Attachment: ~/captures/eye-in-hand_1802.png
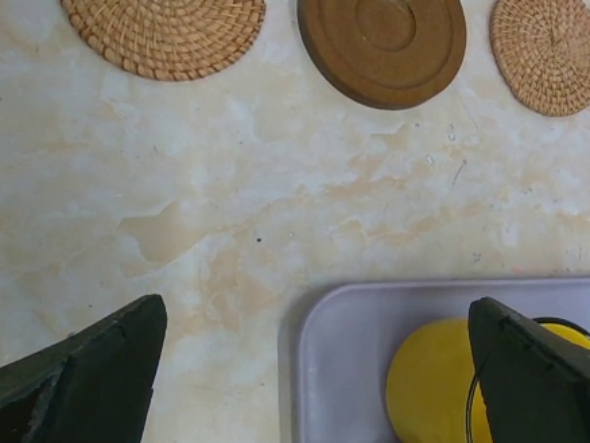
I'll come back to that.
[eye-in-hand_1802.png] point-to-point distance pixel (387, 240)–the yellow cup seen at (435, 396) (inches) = 3.9
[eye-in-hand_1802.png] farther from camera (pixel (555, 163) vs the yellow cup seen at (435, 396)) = pixel (555, 163)
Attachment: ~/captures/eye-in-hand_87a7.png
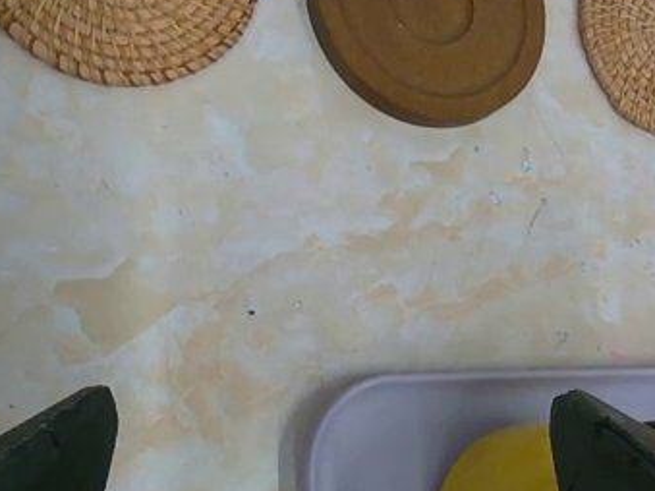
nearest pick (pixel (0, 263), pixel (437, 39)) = pixel (0, 263)
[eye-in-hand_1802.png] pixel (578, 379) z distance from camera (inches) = 3.3
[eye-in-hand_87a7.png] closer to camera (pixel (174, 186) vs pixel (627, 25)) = pixel (174, 186)
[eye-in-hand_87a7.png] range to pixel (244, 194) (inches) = 11.6
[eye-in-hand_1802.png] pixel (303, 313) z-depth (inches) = 11.3
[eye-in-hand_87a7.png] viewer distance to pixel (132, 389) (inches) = 10.4
